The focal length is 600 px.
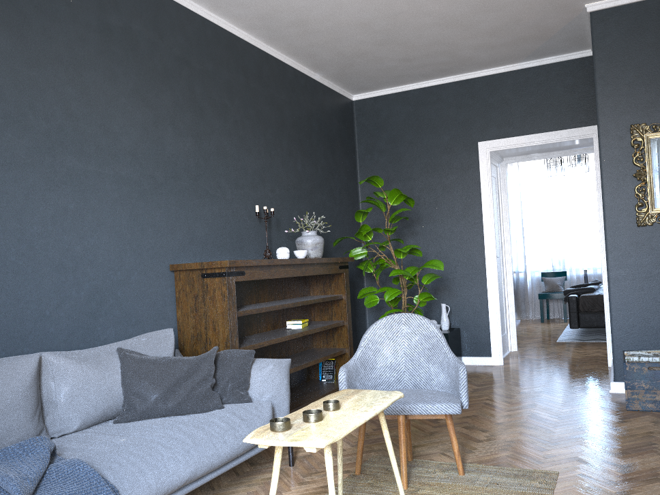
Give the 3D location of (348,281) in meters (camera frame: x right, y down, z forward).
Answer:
(0.16, 0.30, 5.33)

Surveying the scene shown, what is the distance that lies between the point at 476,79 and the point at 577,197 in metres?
4.70

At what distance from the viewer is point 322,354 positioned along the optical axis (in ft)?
16.5

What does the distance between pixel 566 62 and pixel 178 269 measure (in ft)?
14.1

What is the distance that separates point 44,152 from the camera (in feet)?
10.1

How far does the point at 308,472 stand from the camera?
3219mm

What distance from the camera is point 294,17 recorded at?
15.2 ft

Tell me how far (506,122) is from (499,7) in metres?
1.61

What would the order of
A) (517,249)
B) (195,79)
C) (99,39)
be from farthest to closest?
(517,249) → (195,79) → (99,39)

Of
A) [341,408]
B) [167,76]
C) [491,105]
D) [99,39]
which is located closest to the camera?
[341,408]

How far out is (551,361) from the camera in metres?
6.11

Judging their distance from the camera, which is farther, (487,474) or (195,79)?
(195,79)

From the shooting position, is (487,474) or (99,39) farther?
(99,39)

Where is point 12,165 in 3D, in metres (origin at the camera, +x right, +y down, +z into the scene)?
(-1.52, -0.39, 2.91)

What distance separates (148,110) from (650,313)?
12.7 ft

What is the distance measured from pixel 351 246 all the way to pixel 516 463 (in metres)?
3.63

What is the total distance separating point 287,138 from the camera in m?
5.39

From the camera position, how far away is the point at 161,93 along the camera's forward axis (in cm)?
392

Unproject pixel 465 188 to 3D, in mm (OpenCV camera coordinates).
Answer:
(1403, -611, 6281)

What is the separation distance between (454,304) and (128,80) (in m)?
4.00

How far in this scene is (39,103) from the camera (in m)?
3.08

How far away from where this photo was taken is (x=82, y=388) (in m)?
2.72

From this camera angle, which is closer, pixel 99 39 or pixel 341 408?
pixel 341 408
